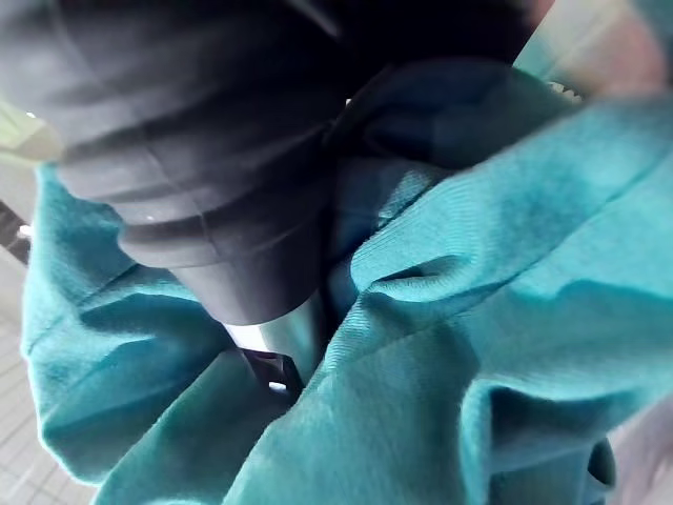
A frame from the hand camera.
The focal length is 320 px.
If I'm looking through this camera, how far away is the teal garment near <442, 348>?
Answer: 62 millimetres
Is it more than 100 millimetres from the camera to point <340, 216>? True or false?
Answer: false
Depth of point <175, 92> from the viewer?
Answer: 44 millimetres
